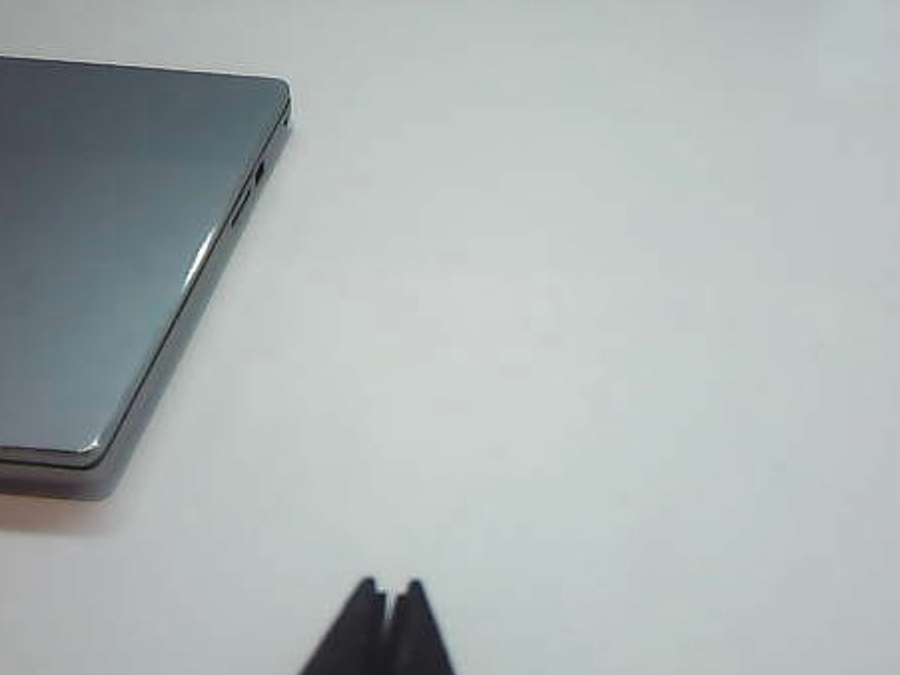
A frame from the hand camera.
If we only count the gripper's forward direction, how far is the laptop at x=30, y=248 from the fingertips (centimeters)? Still 20.0 centimeters.
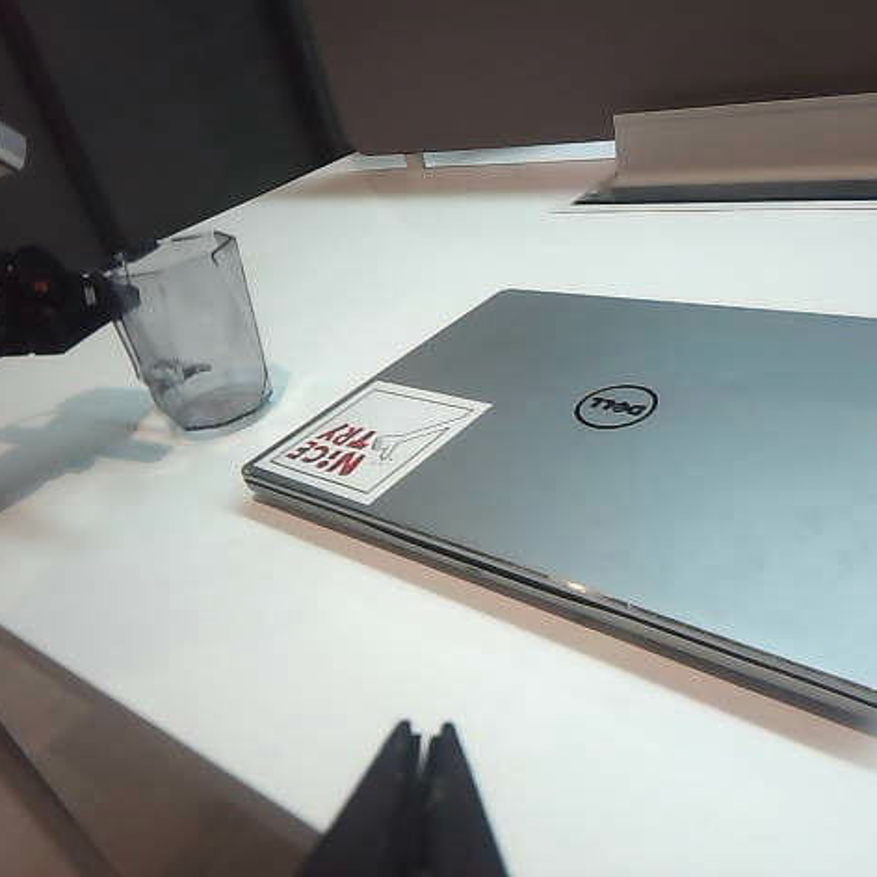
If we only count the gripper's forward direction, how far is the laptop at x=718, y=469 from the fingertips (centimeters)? Still 22.5 centimeters.
